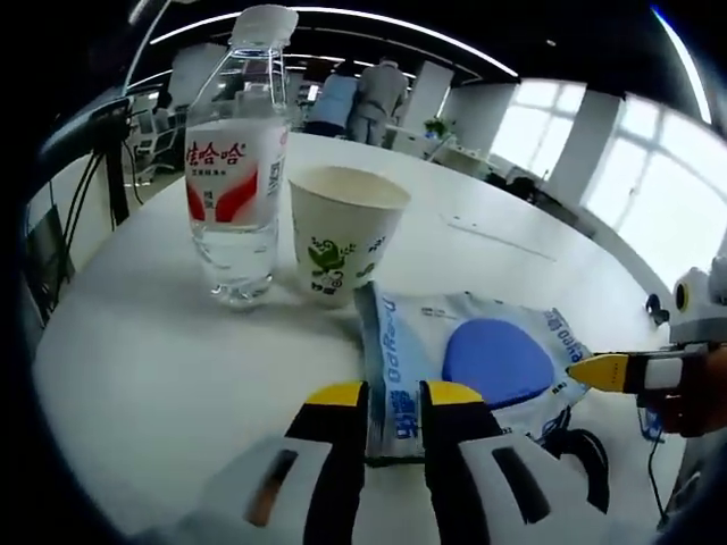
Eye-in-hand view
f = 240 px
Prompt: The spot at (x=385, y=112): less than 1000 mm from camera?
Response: No.

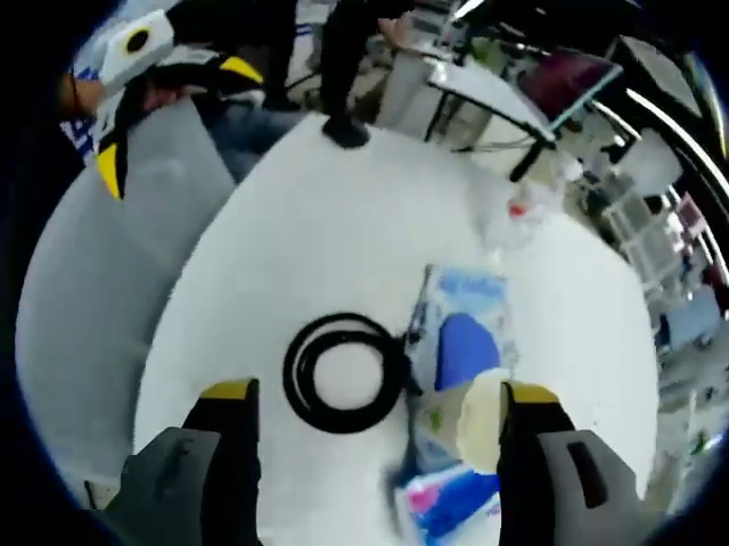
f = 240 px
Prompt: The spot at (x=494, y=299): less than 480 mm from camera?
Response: Yes.

